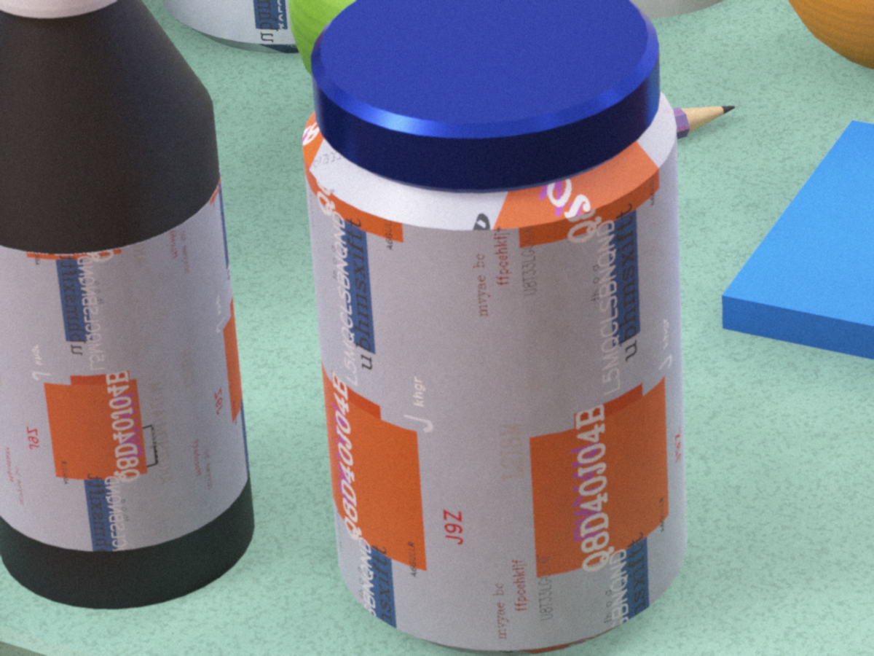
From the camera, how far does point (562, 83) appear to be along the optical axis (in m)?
0.726

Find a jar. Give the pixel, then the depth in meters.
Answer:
(499,315), 0.732 meters

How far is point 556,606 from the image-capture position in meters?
0.770

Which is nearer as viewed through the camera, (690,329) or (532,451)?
(532,451)

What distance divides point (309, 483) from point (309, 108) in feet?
0.534

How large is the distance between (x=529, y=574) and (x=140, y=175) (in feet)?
0.357

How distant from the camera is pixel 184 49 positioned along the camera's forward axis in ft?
3.294

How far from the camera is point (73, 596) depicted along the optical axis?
2.637 ft

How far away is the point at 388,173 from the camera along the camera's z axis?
28.55 inches

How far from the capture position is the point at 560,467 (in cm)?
75.3

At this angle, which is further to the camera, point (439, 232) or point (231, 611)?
point (231, 611)

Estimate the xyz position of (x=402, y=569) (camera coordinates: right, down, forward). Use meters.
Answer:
(-0.007, 0.048, 0.773)

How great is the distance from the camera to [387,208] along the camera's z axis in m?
0.728

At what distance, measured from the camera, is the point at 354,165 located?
2.411 feet

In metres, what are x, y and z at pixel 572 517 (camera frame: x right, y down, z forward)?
(0.026, 0.037, 0.760)

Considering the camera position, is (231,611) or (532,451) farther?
(231,611)

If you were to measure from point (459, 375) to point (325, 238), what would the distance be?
37mm

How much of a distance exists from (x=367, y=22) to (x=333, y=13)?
185 millimetres
